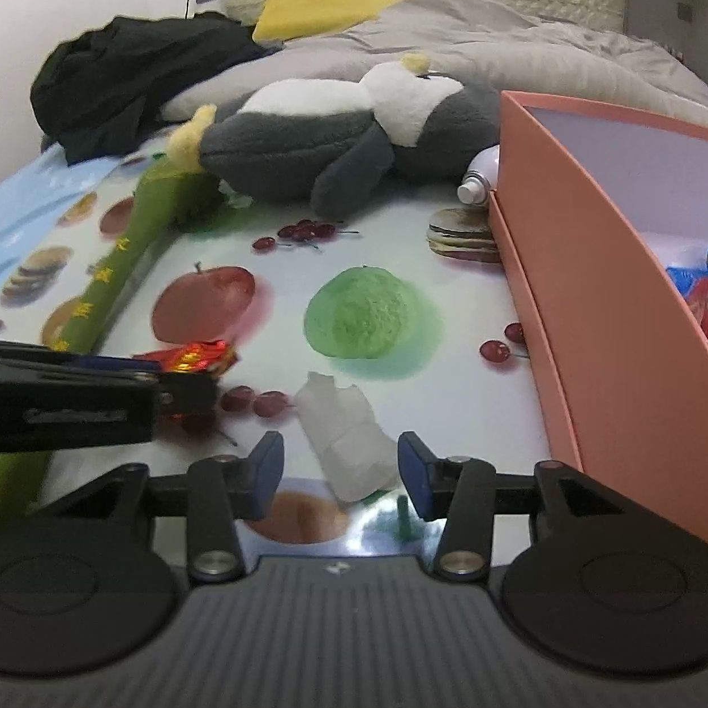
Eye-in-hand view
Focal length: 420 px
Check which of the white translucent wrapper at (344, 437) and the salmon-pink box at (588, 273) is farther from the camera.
The white translucent wrapper is further away.
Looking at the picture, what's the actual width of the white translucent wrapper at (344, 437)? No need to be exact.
Probably around 3 centimeters.
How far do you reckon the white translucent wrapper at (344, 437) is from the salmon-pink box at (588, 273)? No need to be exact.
Somewhere around 13 centimeters.
